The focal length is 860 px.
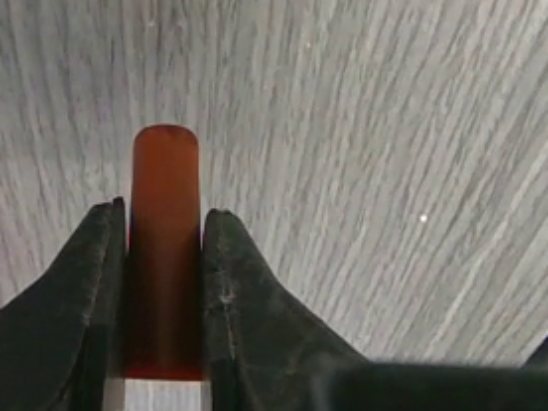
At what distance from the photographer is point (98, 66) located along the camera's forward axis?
0.144 m

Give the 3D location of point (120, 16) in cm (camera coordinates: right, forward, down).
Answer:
(-2.5, 13.5, -3.0)

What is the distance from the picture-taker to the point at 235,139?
0.164 metres

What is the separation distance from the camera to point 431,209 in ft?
0.614

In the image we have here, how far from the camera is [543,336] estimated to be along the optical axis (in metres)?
0.241

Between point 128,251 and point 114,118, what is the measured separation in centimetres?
3.5

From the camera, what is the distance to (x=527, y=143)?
0.170m

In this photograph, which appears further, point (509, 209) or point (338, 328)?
point (338, 328)

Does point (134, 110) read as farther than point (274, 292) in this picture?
Yes

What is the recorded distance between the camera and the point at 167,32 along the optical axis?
13.9 cm

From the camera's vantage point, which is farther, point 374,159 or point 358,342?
point 358,342

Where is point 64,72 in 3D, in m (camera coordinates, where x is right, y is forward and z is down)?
(-0.036, 0.145, -0.023)

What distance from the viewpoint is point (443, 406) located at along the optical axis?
0.116 feet

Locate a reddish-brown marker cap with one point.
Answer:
(165, 173)

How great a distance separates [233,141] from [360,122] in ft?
0.079

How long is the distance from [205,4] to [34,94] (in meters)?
0.037

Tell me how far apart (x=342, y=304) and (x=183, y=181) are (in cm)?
9.4

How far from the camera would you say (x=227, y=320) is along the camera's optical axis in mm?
94
